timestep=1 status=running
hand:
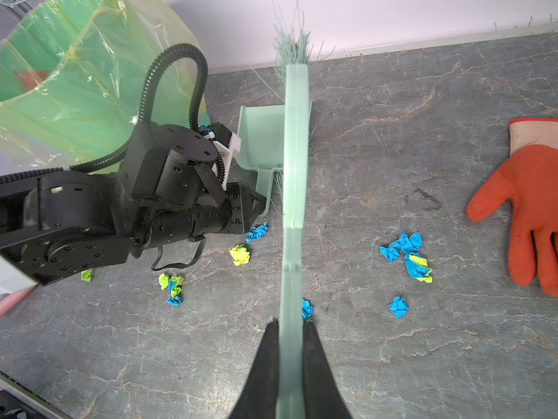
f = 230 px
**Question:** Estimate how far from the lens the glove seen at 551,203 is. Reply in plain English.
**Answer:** It's 26.8 centimeters away.

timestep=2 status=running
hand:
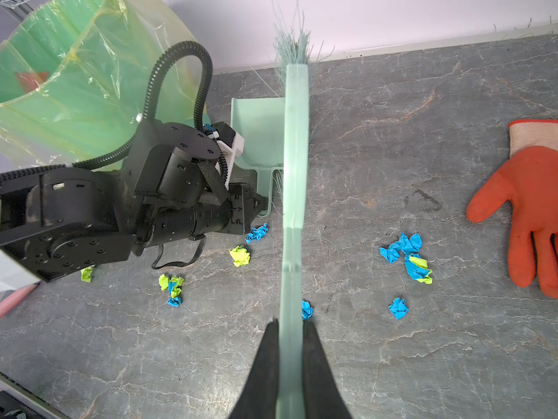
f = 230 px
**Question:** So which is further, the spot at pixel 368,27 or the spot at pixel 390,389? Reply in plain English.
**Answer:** The more distant is the spot at pixel 368,27.

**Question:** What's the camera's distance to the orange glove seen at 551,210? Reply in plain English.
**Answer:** It's roughly 26.6 centimeters from the lens.

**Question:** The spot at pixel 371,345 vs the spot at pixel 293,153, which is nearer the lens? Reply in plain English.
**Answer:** The spot at pixel 293,153 is the nearer one.

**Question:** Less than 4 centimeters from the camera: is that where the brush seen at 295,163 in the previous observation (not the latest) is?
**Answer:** No

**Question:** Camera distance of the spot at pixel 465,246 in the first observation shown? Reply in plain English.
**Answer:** 30.3 centimeters.

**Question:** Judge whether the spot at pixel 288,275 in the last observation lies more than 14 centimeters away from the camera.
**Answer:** No

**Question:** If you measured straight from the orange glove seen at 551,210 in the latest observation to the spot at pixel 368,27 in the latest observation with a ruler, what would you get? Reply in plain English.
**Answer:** The distance is about 42.1 centimeters.

